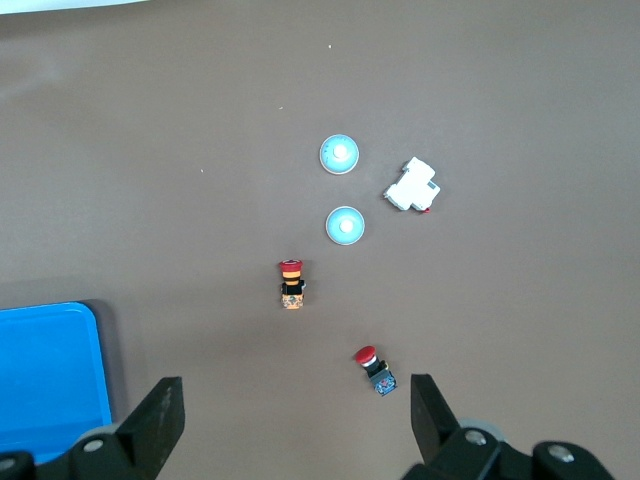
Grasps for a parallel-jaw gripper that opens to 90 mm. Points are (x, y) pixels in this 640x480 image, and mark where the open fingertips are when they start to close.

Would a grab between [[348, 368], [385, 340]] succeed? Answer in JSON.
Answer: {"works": true}

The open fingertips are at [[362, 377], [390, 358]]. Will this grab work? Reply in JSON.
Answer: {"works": true}

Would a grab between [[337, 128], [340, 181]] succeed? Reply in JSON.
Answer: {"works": true}

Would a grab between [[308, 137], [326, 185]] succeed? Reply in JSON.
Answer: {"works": false, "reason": "slips"}

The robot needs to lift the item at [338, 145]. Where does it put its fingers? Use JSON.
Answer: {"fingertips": [[315, 147], [362, 162]]}

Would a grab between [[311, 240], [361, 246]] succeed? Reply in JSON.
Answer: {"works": false, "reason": "slips"}

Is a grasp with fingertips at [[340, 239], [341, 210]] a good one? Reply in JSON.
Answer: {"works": false, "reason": "too_narrow"}

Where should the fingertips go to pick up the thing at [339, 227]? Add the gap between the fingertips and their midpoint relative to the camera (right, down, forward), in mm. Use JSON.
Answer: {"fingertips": [[334, 247], [354, 202]], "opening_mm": 81, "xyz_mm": [36, -27, 641]}

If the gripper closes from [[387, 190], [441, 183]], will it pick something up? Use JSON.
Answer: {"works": false, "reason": "finger_hits_object"}

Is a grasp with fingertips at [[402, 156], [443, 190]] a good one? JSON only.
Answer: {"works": true}

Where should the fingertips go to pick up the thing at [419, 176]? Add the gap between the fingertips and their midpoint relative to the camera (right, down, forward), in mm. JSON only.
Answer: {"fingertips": [[393, 174], [433, 205]], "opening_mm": 84, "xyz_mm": [150, -85, 637]}

